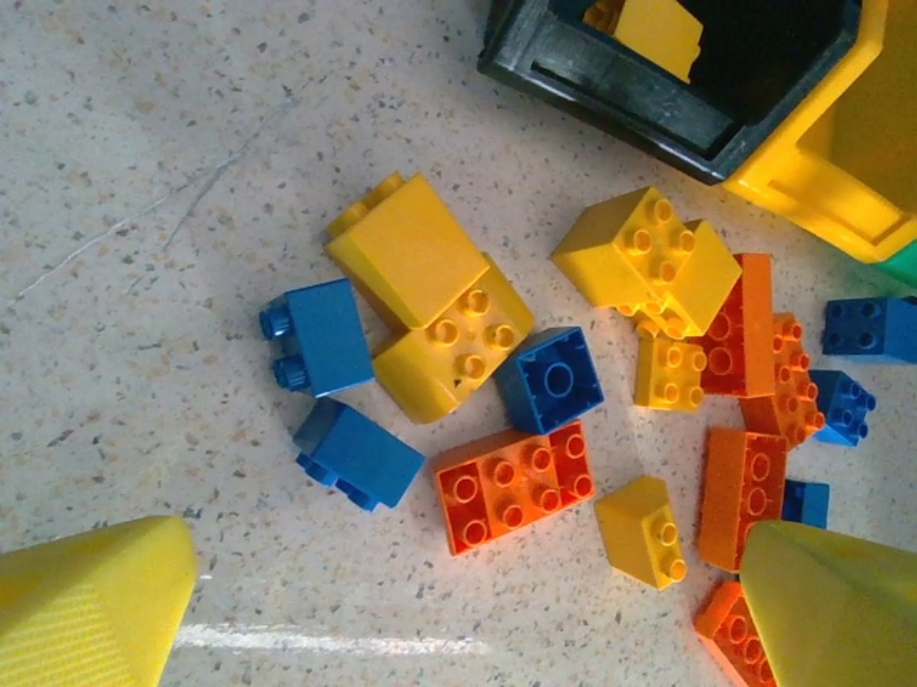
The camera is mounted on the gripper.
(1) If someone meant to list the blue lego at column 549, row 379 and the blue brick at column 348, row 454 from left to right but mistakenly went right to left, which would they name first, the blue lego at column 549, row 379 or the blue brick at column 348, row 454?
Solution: the blue lego
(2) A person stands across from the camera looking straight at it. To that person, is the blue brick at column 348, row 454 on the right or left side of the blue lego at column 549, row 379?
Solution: right
